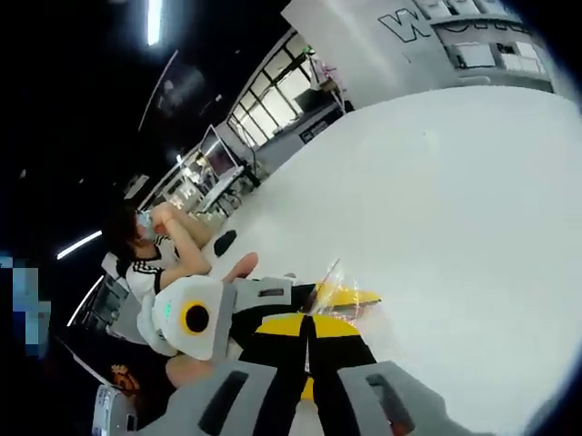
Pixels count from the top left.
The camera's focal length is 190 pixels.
In this image, the point at (279, 118) is behind the point at (290, 71) by roughly 1.36 meters.
In this image, the point at (239, 127) is behind the point at (304, 141) by roughly 2.56 meters.
In this image, the point at (312, 127) is behind the point at (301, 184) by roughly 1.76 meters.
The real-world distance between the point at (159, 262) and the point at (290, 71) is approximately 4.21 meters.
Measured from the camera, the point at (159, 262) is 0.58 meters away.
